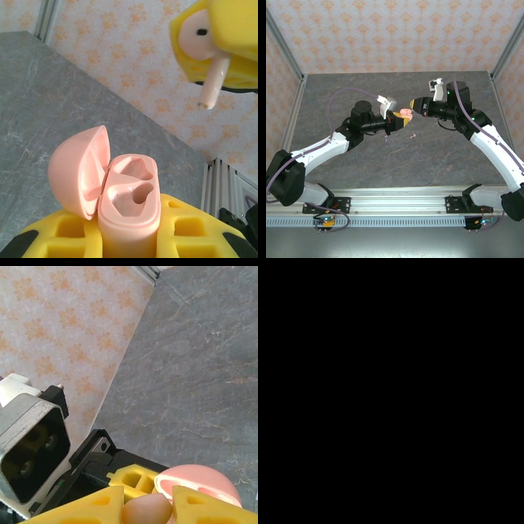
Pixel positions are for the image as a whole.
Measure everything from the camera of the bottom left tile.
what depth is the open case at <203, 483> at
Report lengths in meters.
0.132 m.
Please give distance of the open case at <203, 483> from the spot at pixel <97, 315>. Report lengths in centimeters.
72.7 cm.
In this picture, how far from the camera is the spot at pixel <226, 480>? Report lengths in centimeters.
13.3 cm.
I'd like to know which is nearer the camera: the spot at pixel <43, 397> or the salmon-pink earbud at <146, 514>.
The salmon-pink earbud at <146, 514>.
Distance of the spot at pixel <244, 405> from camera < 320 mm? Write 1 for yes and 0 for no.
0
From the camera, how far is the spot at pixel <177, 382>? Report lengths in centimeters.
56.6 cm.
